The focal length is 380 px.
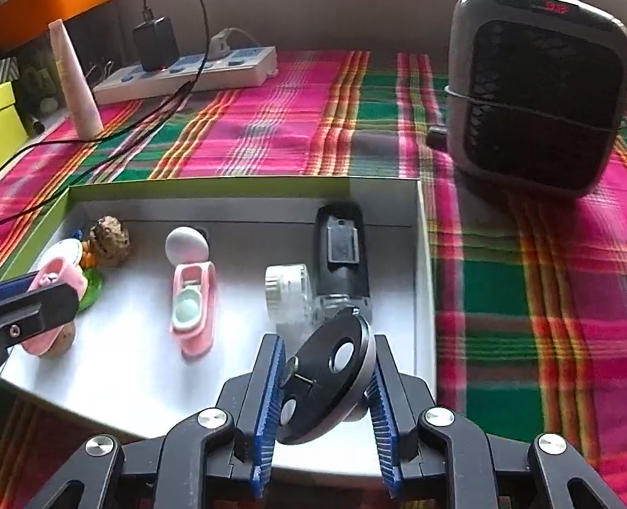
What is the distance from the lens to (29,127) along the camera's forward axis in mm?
432

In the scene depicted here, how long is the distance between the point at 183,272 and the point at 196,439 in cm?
12.3

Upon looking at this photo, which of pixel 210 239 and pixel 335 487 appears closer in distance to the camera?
pixel 335 487

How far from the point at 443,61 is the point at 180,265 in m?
0.409

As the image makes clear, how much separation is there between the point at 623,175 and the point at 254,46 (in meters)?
0.478

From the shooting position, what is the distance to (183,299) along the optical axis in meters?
0.168

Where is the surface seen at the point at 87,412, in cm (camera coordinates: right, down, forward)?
(-11.4, 8.0, 15.3)

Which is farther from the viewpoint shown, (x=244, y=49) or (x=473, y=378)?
(x=244, y=49)

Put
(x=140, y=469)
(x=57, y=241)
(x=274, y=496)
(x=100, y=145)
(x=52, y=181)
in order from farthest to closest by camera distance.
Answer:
(x=100, y=145) → (x=52, y=181) → (x=57, y=241) → (x=274, y=496) → (x=140, y=469)

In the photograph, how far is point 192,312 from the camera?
0.163 metres

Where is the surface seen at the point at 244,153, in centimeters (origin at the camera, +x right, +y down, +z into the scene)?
(-5.5, -8.0, 28.9)

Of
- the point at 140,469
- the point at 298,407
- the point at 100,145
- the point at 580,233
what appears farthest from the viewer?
the point at 100,145

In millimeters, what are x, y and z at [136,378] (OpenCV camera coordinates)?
(-88, 62, 166)

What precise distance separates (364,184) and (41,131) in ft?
1.645

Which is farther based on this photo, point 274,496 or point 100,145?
point 100,145

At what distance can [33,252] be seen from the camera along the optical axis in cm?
19.9

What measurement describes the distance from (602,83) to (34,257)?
0.366m

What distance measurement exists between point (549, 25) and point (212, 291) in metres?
0.234

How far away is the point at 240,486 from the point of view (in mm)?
65

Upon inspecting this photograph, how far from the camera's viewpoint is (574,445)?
4.72 inches

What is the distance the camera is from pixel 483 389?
14.7 cm

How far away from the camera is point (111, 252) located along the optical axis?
202 millimetres

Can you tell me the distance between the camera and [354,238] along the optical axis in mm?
184
